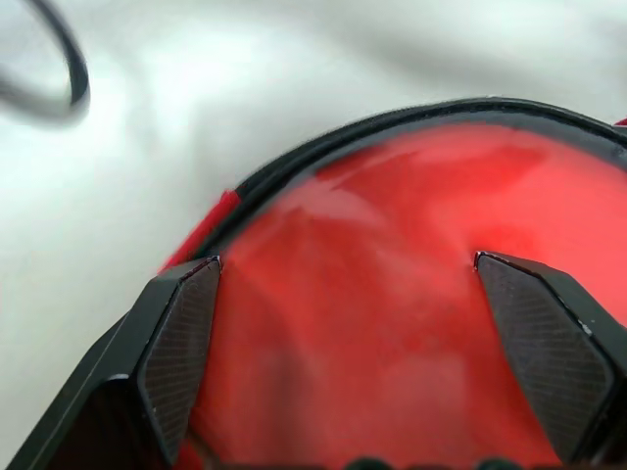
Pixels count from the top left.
**Question:** Depth to pixel (36, 437), please. (Unit: millimeters) Roughly is fine. Number only.
**Answer:** 53

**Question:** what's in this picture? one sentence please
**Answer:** a close-up of a shiny, rounded red object with a black rim between two dark gripper fingers, on a pale surface with a bit of black cord at the top left.

**Question:** What's the length of the vector from pixel (593, 321) to the point near (392, 293) in millimeters? Roughly is fine. Number only.
**Answer:** 45

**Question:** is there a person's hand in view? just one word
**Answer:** no

**Question:** Compare the point near (392, 293) with pixel (593, 321): which one is closer to the camera?
**Answer:** pixel (593, 321)

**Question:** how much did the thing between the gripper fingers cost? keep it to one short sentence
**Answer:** i can't tell its price from a photo.

**Question:** What depth does the camera see pixel (360, 376) at in millimeters? Roughly is fine. Number only.
**Answer:** 90

